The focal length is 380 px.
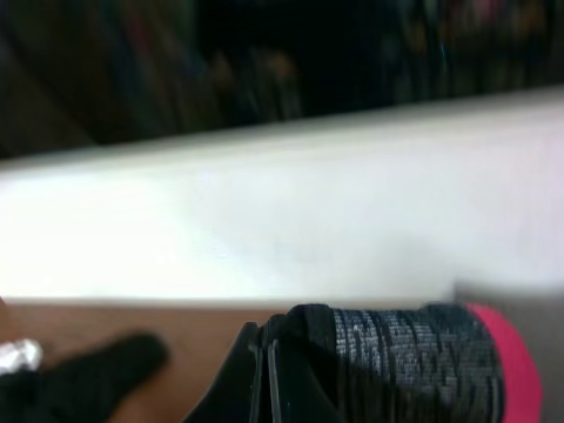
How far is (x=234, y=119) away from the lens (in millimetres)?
634

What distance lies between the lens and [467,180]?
591 millimetres

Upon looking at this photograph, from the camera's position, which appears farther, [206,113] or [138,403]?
[138,403]

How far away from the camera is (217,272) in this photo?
31.81 inches

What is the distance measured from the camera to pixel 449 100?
559 millimetres

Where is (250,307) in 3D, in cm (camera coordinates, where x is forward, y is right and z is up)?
(84.0, -7.0, -21.1)

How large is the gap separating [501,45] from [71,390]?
916 millimetres

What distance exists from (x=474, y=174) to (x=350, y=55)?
25.6 centimetres

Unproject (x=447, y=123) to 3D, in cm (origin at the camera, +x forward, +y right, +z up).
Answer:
(54.8, 23.3, 12.4)

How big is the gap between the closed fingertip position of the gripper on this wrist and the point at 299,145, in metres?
0.525

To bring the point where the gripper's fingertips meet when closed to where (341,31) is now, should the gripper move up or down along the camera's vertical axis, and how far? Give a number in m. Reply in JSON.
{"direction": "up", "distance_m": 0.286}

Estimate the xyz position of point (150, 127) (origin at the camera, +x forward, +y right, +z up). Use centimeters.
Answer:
(67.1, -23.5, 15.0)

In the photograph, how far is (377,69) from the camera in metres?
0.554

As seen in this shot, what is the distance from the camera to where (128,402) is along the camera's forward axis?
70.3 centimetres

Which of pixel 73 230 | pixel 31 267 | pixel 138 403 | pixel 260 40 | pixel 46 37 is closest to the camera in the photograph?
pixel 260 40

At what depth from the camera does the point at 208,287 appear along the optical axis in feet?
2.767

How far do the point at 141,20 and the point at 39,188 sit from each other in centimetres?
41.5

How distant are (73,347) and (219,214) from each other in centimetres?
48.5

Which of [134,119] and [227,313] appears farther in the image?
[227,313]

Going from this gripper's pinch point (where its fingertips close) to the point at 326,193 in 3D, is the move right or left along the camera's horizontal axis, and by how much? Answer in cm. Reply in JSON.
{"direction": "right", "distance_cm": 7.7}

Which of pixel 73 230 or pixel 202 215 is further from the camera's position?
pixel 73 230

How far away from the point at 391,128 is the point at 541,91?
20.0 cm

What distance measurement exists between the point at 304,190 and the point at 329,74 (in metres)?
0.190

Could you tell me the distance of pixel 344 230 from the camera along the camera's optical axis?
0.686 meters

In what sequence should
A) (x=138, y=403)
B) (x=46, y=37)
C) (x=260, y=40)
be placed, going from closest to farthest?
1. (x=260, y=40)
2. (x=46, y=37)
3. (x=138, y=403)

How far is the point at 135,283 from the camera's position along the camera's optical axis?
0.883m

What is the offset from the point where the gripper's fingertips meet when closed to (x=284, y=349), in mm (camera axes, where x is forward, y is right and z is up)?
(-19, 5, 7)
